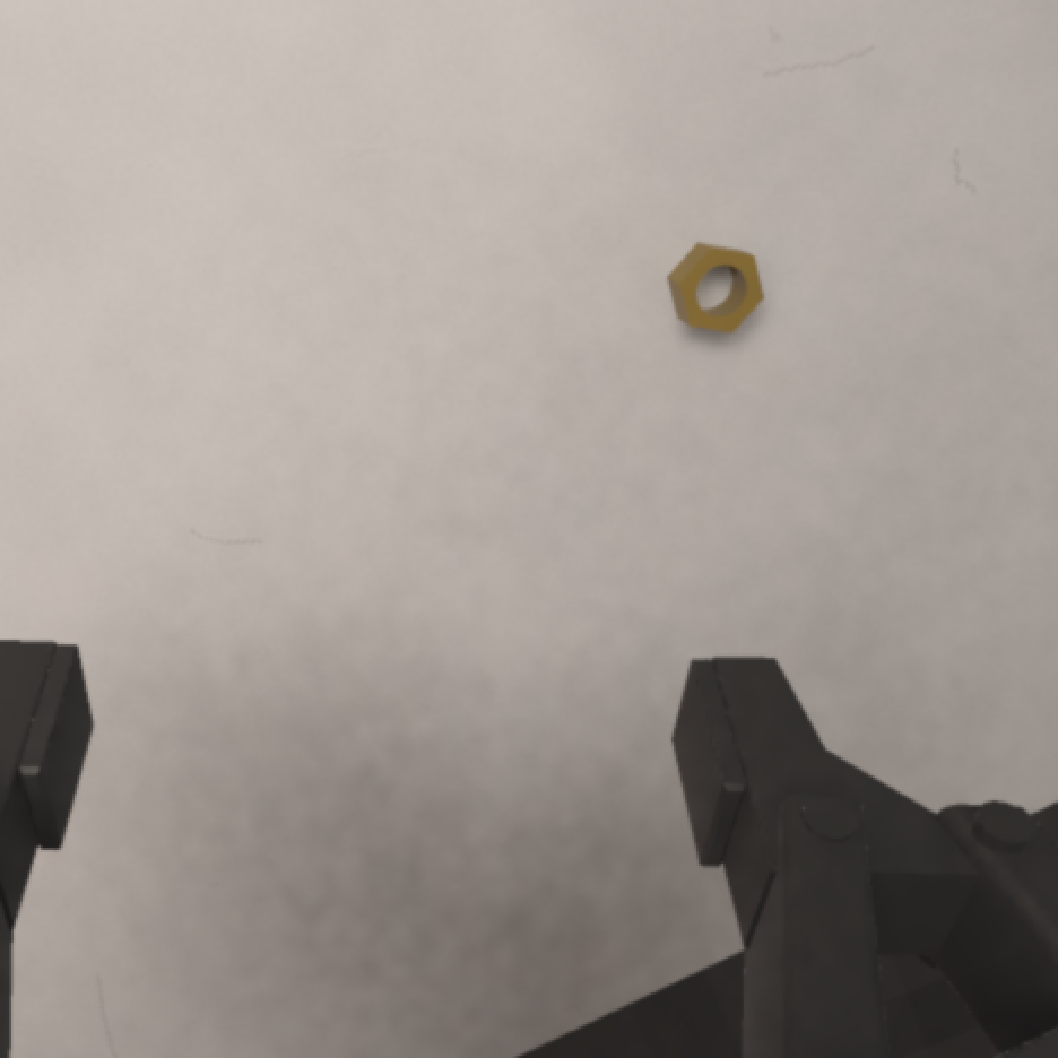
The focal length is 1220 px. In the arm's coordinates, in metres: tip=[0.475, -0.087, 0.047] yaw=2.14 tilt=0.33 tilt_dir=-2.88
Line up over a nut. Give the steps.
Nut: at (733, 304)
Where the gripper would land: (337, 449)
Error right in the picture ≈ 0.065 m
Error up in the picture ≈ 0.025 m
Picture right, in the arm's axes = (cos(yaw), sin(yaw)) = (cos(2.14), sin(2.14)) = (-0.539, 0.842)
Picture up, in the arm's axes = (-sin(yaw), cos(yaw)) = (-0.842, -0.539)
Move = error right × picture right + error up × picture up = 0.065 × (-0.539, 0.842) + 0.025 × (-0.842, -0.539) = (-0.056, 0.041) m
New position = tip + move = (0.475, -0.087) + (-0.056, 0.041) = (0.419, -0.046) m
Distance to move = √((-0.056)² + 0.041²) = 0.069 m
Lined up already (within 0.02 m)? 0.069 ≥ 0.02, so no
